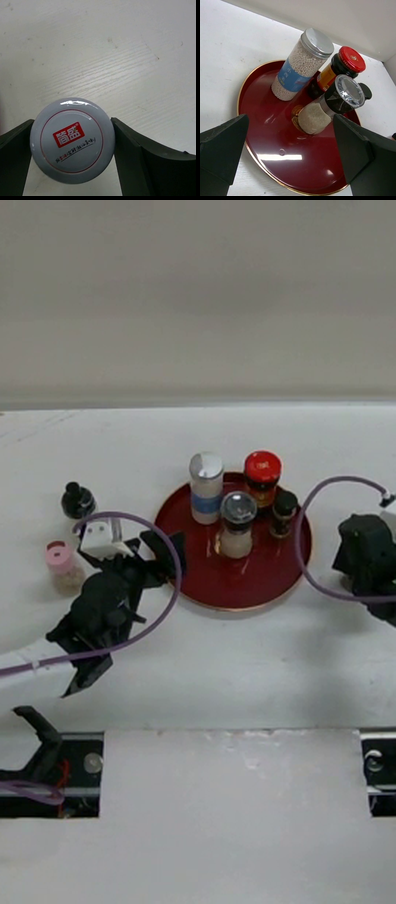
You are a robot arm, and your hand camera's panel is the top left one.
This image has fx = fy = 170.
the white-lidded jar near (x=72, y=141) grasp width (millimeters):
57
